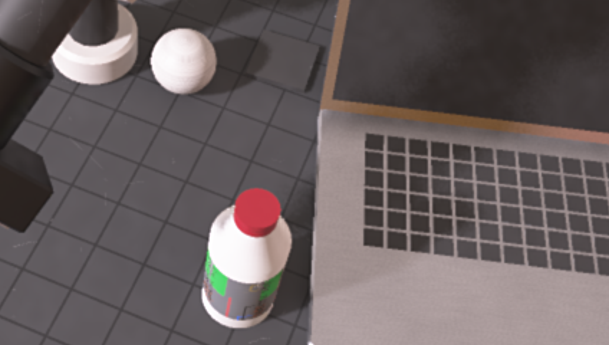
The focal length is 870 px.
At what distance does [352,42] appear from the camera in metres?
0.758

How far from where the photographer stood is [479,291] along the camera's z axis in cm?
70.5

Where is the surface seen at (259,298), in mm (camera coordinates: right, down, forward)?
(-33, 91, 626)

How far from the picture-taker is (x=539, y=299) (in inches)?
27.95

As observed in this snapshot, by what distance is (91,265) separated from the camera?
67.4 cm

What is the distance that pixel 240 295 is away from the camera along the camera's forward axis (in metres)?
0.617

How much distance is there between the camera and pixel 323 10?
86.1cm

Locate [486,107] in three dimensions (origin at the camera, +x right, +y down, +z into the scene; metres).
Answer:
(0.156, -0.056, 0.787)

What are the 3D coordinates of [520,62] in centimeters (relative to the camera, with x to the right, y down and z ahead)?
(18.1, -9.2, 77.4)

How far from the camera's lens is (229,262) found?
58.8 cm

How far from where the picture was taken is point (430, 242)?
721mm

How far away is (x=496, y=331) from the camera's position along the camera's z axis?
688 mm
